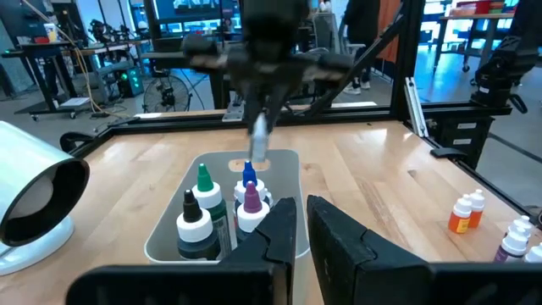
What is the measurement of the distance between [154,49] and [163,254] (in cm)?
116.6

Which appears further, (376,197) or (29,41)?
(29,41)

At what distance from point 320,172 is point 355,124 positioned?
262mm

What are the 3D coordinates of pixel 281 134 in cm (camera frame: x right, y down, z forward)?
(2.0, -5.0, 64.9)

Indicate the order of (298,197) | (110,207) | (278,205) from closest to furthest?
(278,205) < (298,197) < (110,207)

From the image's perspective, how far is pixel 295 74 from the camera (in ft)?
0.971

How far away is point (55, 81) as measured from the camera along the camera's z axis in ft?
11.926

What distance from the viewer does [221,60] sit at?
0.301m

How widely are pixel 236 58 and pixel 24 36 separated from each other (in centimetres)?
458.0

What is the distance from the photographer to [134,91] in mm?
4118

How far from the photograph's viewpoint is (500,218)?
13.73 inches

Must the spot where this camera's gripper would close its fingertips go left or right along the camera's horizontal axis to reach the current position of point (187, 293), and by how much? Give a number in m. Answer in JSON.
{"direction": "left", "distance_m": 0.022}

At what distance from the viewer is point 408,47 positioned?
0.627m

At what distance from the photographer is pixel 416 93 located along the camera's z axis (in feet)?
2.092

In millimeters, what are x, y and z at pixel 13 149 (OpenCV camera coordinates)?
(-271, -6, 284)

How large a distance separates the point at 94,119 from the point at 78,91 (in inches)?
40.06

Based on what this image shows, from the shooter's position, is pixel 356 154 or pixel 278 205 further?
pixel 356 154

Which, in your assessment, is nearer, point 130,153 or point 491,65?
point 130,153

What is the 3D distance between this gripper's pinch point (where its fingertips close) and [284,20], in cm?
20.2

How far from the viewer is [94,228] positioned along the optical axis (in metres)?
0.375

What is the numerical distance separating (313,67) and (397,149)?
1.072 feet

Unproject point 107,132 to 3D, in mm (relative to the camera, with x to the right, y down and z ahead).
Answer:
(-416, -58, 683)

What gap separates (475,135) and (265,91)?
26.72 inches

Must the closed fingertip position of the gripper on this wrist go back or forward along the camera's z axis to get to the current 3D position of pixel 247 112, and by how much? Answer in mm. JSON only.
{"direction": "forward", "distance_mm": 180}

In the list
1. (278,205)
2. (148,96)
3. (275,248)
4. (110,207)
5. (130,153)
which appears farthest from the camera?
(148,96)

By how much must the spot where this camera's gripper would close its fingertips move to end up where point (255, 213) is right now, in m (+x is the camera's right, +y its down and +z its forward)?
(-0.025, 0.029, 0.116)

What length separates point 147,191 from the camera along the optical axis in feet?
1.495
